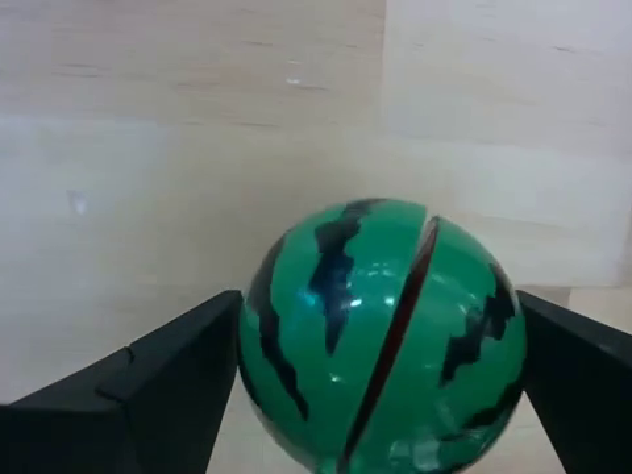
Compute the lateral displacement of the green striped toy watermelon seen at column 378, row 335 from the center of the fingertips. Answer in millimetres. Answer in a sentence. The left-right offset of the green striped toy watermelon seen at column 378, row 335 with respect to the end effector is 5 millimetres left.
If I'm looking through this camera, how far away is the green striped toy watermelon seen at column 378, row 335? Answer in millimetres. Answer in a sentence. The scene depth at the green striped toy watermelon seen at column 378, row 335 is 74 millimetres.
